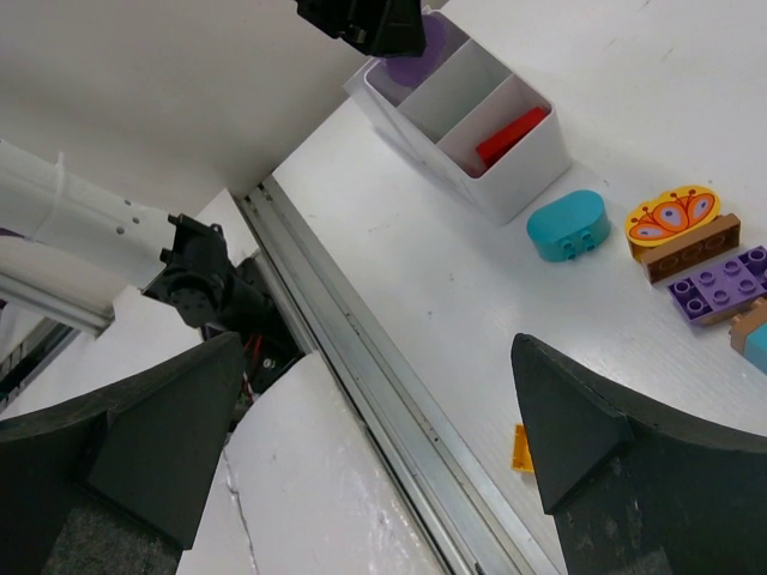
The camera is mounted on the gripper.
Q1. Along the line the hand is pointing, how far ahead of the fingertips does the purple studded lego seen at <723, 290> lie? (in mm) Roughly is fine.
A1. About 112mm.

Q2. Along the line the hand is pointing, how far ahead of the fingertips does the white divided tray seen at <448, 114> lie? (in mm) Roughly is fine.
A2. About 338mm.

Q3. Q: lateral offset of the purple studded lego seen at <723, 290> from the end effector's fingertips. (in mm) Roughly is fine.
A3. Right by 220mm.

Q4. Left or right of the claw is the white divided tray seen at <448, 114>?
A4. Right.

